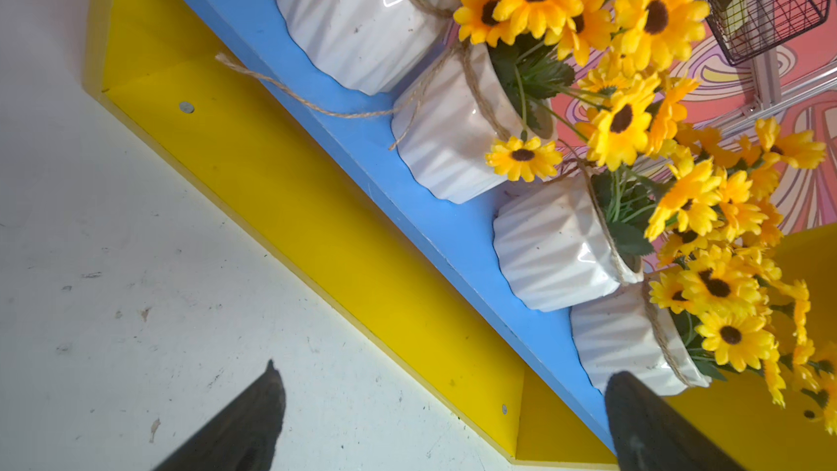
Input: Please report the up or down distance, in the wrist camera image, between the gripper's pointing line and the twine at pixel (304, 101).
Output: Up 5.4 centimeters.
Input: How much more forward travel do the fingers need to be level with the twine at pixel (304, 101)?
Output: 11.4 centimeters.
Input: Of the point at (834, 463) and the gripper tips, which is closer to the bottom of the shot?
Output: The point at (834, 463).
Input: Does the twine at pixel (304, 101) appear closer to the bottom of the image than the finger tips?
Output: No.
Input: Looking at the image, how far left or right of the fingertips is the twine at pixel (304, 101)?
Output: Left 7.3 centimeters.
